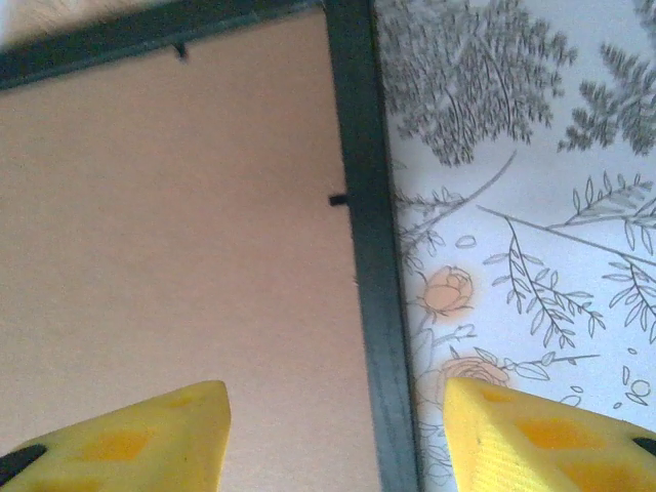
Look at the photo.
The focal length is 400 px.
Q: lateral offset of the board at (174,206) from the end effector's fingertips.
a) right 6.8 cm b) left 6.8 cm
b

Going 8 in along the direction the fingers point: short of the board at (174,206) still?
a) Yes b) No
b

